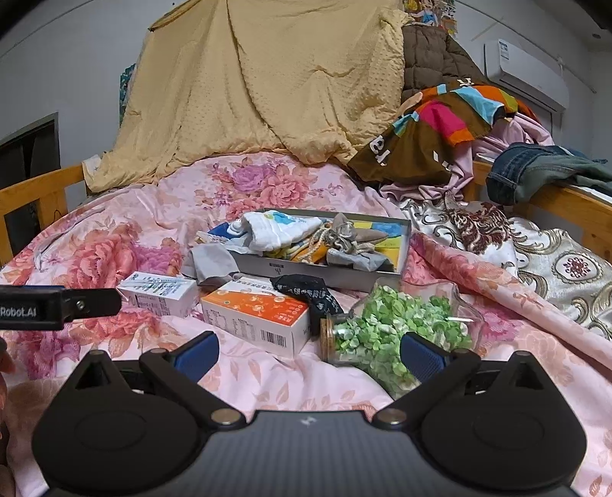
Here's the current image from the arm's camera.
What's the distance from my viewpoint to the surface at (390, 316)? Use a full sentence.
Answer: Seen from the camera, the surface at (390, 316) lies at a depth of 284 mm.
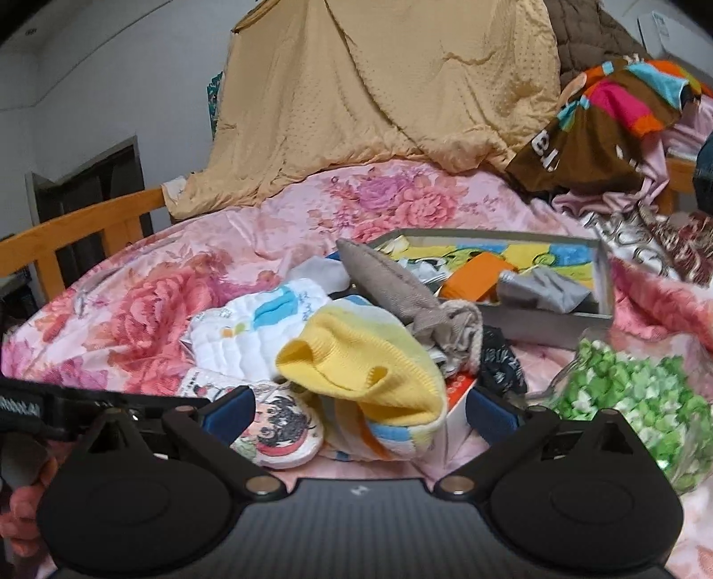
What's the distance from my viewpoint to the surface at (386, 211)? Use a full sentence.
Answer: Seen from the camera, the surface at (386, 211) lies at a depth of 687 mm.
